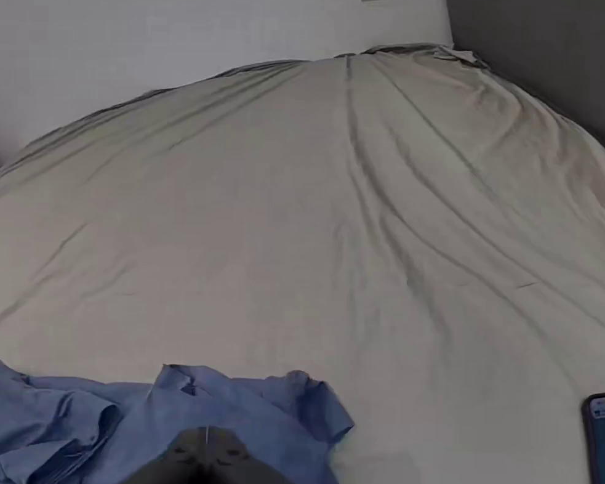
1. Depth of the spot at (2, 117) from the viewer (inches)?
47.7 inches
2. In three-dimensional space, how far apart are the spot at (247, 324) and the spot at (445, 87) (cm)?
81.8 centimetres
